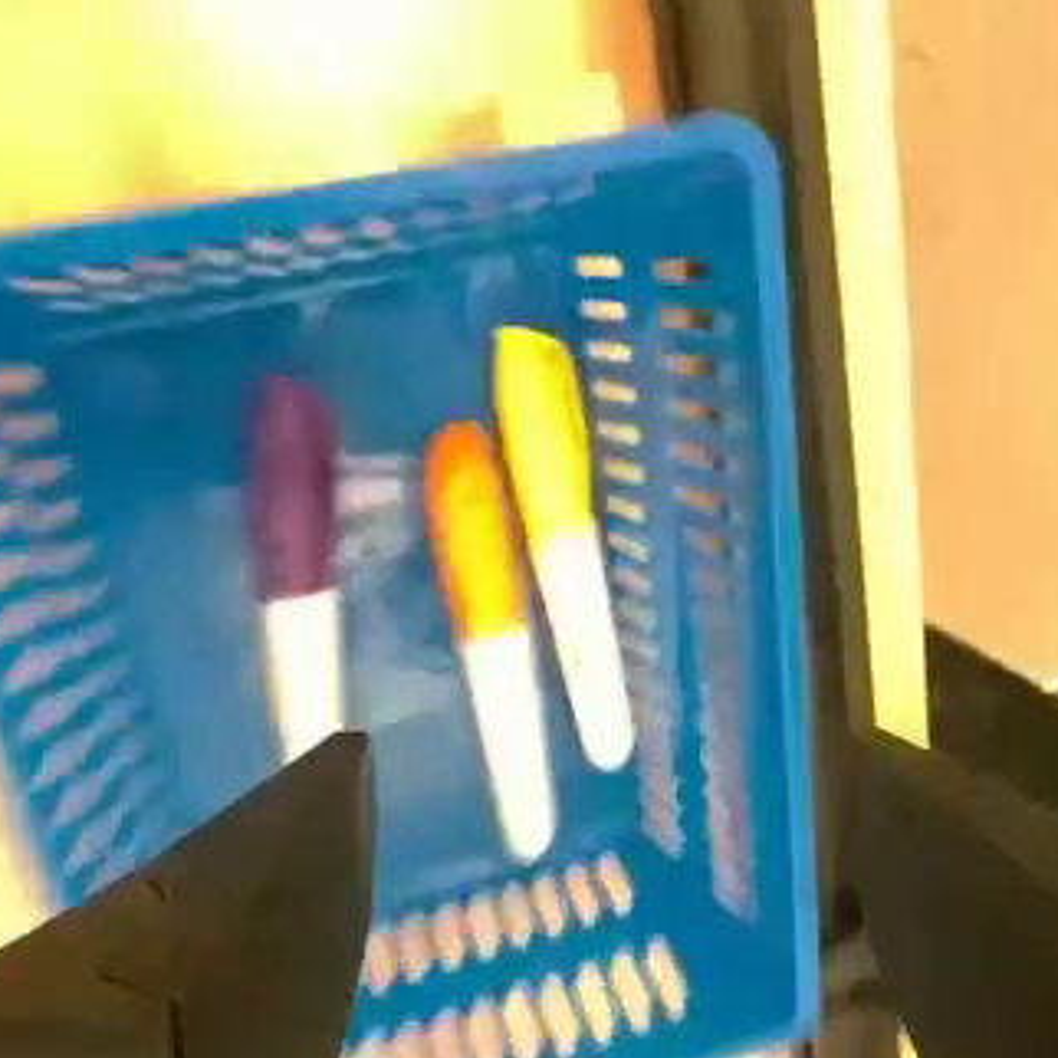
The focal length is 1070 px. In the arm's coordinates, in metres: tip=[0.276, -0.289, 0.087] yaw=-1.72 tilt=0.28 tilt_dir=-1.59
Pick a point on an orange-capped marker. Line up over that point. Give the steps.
Orange-capped marker: at (471, 507)
Spot straight below the gripper: (429, 533)
Error right in the image ≈ 0.007 m
Error up in the image ≈ 0.005 m
Image right, in the arm's axes = (cos(yaw), sin(yaw)) = (cos(-1.72), sin(-1.72)) = (-0.149, -0.989)
Image up, in the arm's axes = (-sin(yaw), cos(yaw)) = (0.989, -0.149)
Move = error right · image right + error up · image up = 0.007 · (-0.149, -0.989) + 0.005 · (0.989, -0.149) = (0.004, -0.008) m
Target = tip + move = (0.276, -0.289) + (0.004, -0.008) = (0.280, -0.297) m
Distance to move = √(0.004² + (-0.008)²) = 0.009 m
Lined up to begin with (within 0.02 m)? 0.009 < 0.02, so yes
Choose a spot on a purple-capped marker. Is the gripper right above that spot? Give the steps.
Purple-capped marker: at (294, 418)
Spot straight below the gripper: (429, 533)
Error right in the image ≈ -0.023 m
Error up in the image ≈ 0.022 m
Image right, in the arm's axes = (cos(yaw), sin(yaw)) = (cos(-1.72), sin(-1.72)) = (-0.149, -0.989)
Image up, in the arm's axes = (-sin(yaw), cos(yaw)) = (0.989, -0.149)
Move = error right · image right + error up · image up = -0.023 · (-0.149, -0.989) + 0.022 · (0.989, -0.149) = (0.025, 0.019) m
Target = tip + move = (0.276, -0.289) + (0.025, 0.019) = (0.301, -0.270) m
Distance to move = √(0.025² + 0.019²) = 0.031 m
Lined up (within 0.02 m)? 0.031 ≥ 0.02, so no
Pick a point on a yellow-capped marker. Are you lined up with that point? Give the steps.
Yellow-capped marker: at (537, 366)
Spot straight below the gripper: (429, 533)
Error right in the image ≈ 0.019 m
Error up in the image ≈ 0.029 m
Image right, in the arm's axes = (cos(yaw), sin(yaw)) = (cos(-1.72), sin(-1.72)) = (-0.149, -0.989)
Image up, in the arm's axes = (-sin(yaw), cos(yaw)) = (0.989, -0.149)
Move = error right · image right + error up · image up = 0.019 · (-0.149, -0.989) + 0.029 · (0.989, -0.149) = (0.026, -0.023) m
Target = tip + move = (0.276, -0.289) + (0.026, -0.023) = (0.302, -0.312) m
Distance to move = √(0.026² + (-0.023)²) = 0.035 m
Lined up (within 0.02 m)? 0.035 ≥ 0.02, so no
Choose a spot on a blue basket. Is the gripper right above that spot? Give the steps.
Blue basket: at (77, 346)
Spot straight below the gripper: (429, 533)
Error right in the image ≈ -0.055 m
Error up in the image ≈ 0.034 m
Image right, in the arm's axes = (cos(yaw), sin(yaw)) = (cos(-1.72), sin(-1.72)) = (-0.149, -0.989)
Image up, in the arm's axes = (-sin(yaw), cos(yaw)) = (0.989, -0.149)
Move = error right · image right + error up · image up = -0.055 · (-0.149, -0.989) + 0.034 · (0.989, -0.149) = (0.042, 0.049) m
Target = tip + move = (0.276, -0.289) + (0.042, 0.049) = (0.318, -0.240) m
Distance to move = √(0.042² + 0.049²) = 0.065 m
Lined up (within 0.02 m)? 0.065 ≥ 0.02, so no
